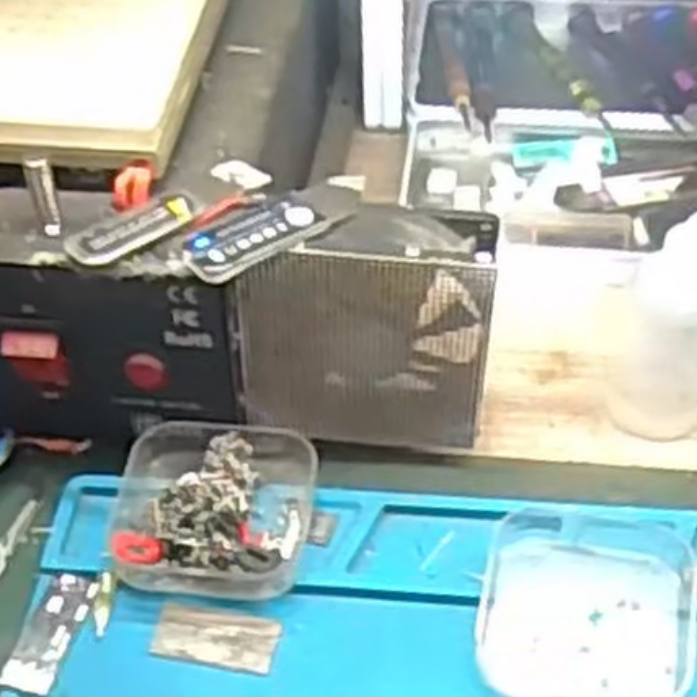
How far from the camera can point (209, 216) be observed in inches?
14.94

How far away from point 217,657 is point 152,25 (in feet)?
0.715

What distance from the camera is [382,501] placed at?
0.404 m

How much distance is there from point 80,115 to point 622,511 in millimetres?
217

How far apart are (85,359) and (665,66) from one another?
1.070 ft

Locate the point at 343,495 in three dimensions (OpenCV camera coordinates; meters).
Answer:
(-0.002, 0.050, 0.405)

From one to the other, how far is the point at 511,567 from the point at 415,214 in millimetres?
114

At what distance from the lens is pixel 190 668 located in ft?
1.173

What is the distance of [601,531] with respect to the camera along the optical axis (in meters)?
0.387

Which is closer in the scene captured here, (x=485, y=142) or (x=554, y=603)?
(x=554, y=603)

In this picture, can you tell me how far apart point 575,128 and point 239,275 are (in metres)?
0.252

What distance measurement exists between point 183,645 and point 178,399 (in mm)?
83

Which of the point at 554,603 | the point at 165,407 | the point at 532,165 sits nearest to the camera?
the point at 554,603

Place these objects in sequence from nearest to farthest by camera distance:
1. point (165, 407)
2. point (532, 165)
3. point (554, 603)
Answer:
point (554, 603)
point (165, 407)
point (532, 165)

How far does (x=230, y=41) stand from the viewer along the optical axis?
1.499 ft

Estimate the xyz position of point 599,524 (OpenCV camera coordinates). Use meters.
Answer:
(0.082, 0.057, 0.389)

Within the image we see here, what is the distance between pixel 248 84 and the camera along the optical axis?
43.7 cm

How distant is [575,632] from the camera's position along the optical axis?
14.14 inches

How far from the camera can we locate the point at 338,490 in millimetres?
407

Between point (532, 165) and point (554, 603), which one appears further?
point (532, 165)

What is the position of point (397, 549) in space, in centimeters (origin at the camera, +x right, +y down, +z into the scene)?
(1.6, 6.6, 39.0)

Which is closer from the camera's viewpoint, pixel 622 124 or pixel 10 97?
pixel 10 97

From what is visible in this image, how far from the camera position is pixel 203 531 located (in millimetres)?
375
